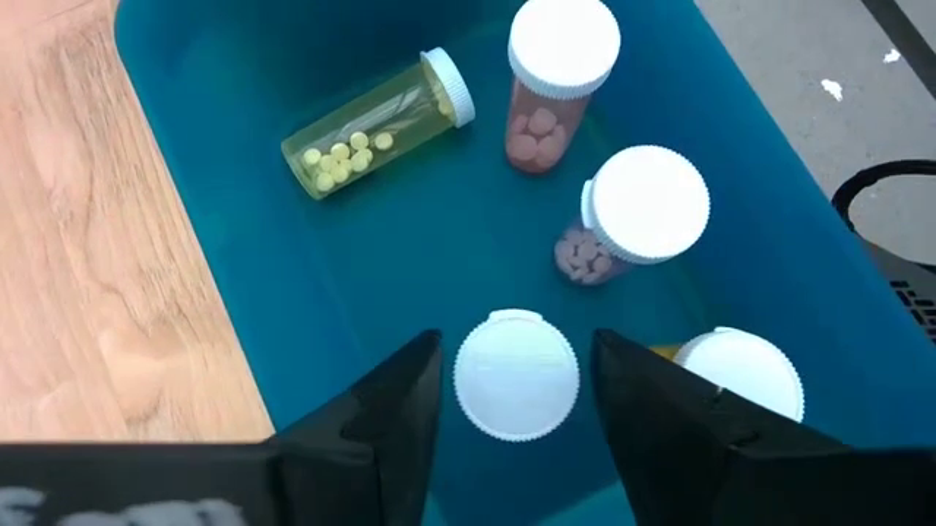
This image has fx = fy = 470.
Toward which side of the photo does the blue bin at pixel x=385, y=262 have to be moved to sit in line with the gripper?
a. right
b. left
a. right
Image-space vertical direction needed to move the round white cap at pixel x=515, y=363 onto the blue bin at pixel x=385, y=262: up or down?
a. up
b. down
a. up
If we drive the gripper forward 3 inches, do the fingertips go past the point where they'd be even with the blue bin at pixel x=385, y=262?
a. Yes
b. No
a. Yes
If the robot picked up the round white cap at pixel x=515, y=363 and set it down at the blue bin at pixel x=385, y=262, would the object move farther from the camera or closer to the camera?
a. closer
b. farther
b. farther
